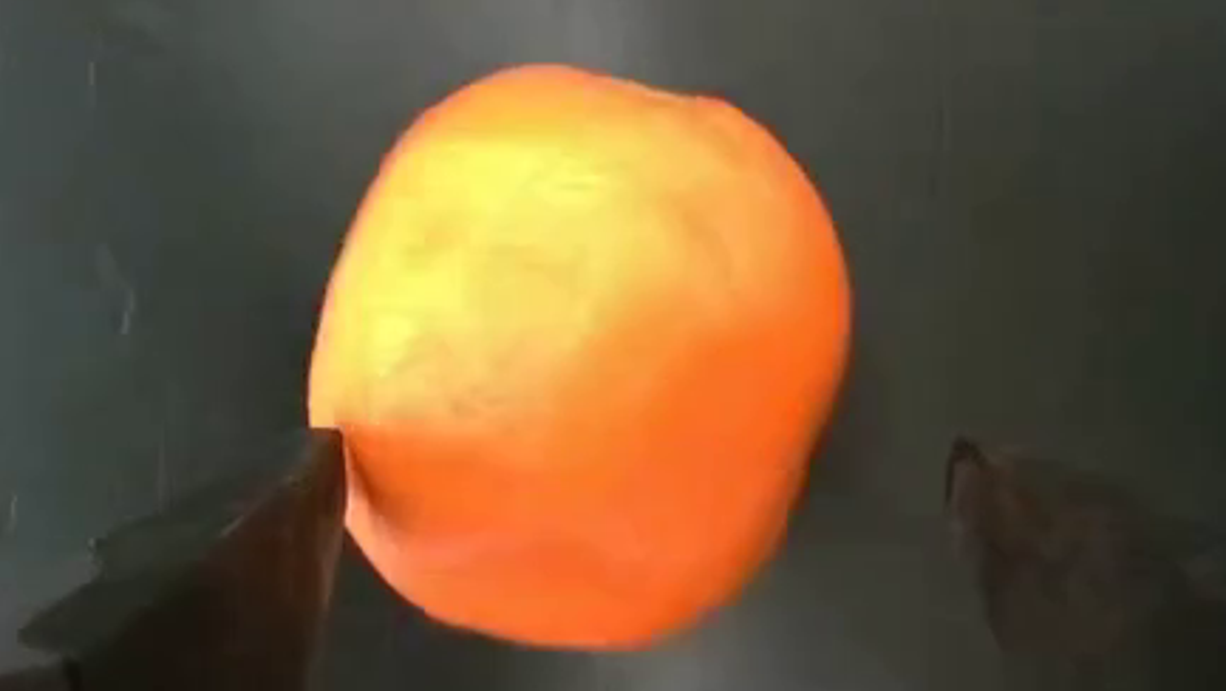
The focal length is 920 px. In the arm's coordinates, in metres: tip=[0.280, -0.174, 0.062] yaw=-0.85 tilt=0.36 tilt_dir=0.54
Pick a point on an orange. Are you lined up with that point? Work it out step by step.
Orange: pixel (576, 389)
Spot straight below the gripper: (653, 468)
Gap right in the image ≈ -0.010 m
Gap up in the image ≈ 0.011 m
Image right, in the arm's axes = (cos(yaw), sin(yaw)) = (cos(-0.85), sin(-0.85)) = (0.660, -0.751)
Image up, in the arm's axes = (-sin(yaw), cos(yaw)) = (0.751, 0.660)
Move = gap right × image right + gap up × image up = -0.010 × (0.660, -0.751) + 0.011 × (0.751, 0.660) = (0.002, 0.015) m
Target = tip + move = (0.280, -0.174) + (0.002, 0.015) = (0.282, -0.159) m
Length of the move = √(0.002² + 0.015²) = 0.015 m
Lined up (within 0.02 m)? 0.015 < 0.02, so yes
